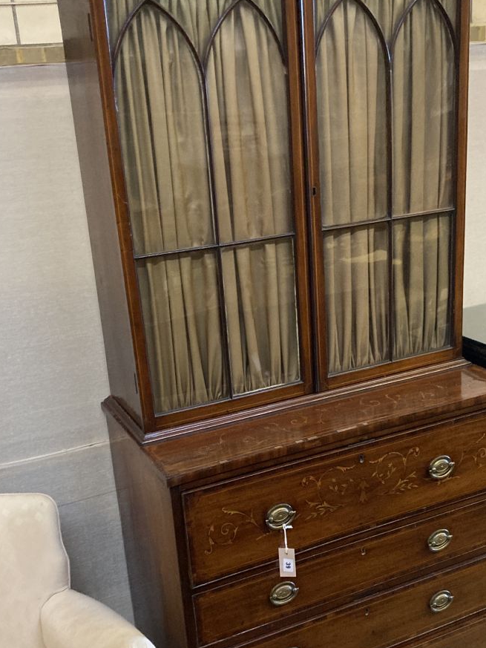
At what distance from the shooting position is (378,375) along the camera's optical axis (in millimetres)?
2084

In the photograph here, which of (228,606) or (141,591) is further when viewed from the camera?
(141,591)

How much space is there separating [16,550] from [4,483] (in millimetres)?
293

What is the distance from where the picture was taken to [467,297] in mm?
2670

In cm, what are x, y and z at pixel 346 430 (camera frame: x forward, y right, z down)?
(184, 25, 26)

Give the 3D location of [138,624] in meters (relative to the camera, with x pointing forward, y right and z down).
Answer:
(2.34, -0.32, 0.92)

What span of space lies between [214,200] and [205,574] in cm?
87

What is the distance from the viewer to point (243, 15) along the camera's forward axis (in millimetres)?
1740

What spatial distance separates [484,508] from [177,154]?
1269 mm

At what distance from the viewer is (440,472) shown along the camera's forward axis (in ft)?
6.62

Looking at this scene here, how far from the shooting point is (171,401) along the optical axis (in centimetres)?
188

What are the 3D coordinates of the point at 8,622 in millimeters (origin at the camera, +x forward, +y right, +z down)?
(1906, -583, 741)

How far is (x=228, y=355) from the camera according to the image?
1897 mm

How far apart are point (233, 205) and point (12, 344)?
2.38ft

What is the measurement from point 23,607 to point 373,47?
5.30 feet

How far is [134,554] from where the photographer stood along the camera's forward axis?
7.26 feet

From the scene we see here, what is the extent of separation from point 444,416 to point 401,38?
0.94m

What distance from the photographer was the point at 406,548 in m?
2.03

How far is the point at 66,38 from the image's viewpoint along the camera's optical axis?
188 centimetres
